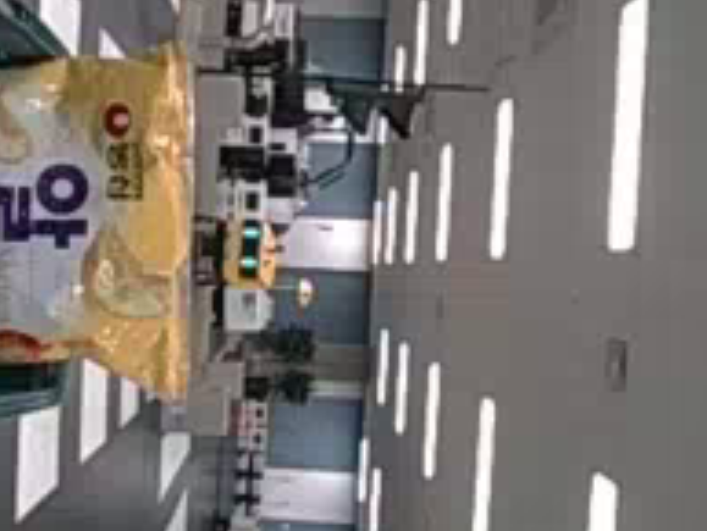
**Question:** I need to know which of pixel x=489, y=188 and pixel x=67, y=327 is farther from the camera.
**Answer:** pixel x=489, y=188

**Question:** I need to know which of pixel x=258, y=119 and pixel x=672, y=386 is farther from the camera.
**Answer:** pixel x=258, y=119

**Question:** I need to know which of pixel x=338, y=503 and pixel x=34, y=192 is farther from the camera.
**Answer:** pixel x=338, y=503

**Question:** How much distance separates the camera from pixel x=331, y=225?
**Answer:** 13.11 meters

